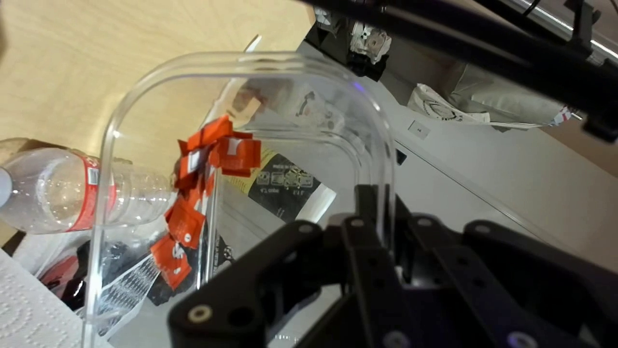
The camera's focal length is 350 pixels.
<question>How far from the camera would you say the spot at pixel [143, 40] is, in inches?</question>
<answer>12.2</answer>
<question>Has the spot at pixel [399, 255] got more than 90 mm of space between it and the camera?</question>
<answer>yep</answer>
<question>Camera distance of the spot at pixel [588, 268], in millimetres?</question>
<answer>97</answer>
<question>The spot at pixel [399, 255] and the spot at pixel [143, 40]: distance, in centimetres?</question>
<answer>29.0</answer>
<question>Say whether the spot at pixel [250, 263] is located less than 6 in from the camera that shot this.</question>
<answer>yep</answer>
